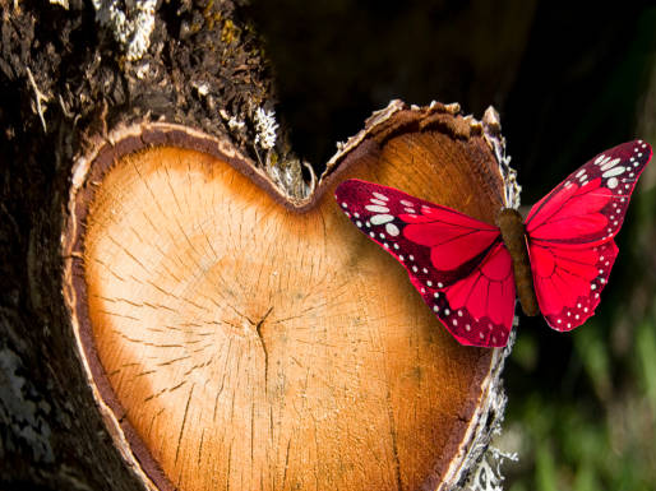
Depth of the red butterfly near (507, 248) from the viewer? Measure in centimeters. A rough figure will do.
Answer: 36
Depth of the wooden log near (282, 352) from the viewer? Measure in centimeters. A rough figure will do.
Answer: 36
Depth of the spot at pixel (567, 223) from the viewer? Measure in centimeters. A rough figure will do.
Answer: 38
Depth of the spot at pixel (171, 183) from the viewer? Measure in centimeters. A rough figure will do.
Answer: 35
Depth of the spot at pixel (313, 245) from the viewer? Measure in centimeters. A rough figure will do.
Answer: 36
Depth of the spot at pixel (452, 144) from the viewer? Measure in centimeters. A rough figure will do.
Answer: 36
